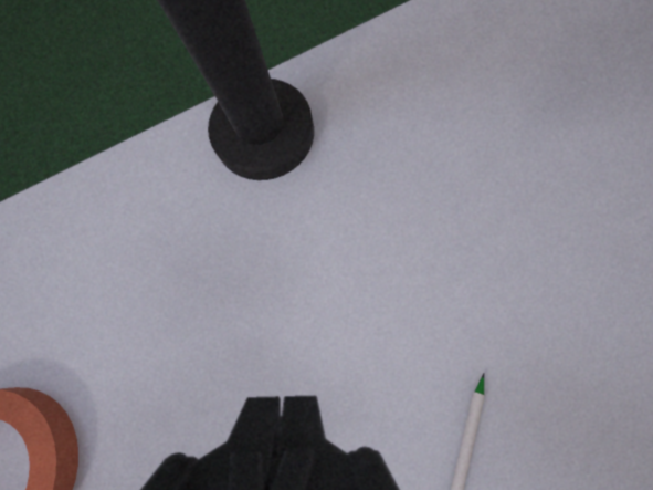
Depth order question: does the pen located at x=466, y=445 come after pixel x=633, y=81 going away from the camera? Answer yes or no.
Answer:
No.
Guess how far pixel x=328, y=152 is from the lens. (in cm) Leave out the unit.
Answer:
36.2
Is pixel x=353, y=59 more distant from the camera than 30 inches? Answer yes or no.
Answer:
No.
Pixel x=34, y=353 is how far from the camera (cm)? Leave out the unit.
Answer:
33.7
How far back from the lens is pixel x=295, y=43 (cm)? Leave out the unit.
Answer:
133.4
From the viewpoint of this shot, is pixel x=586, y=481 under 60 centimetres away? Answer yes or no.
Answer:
Yes.
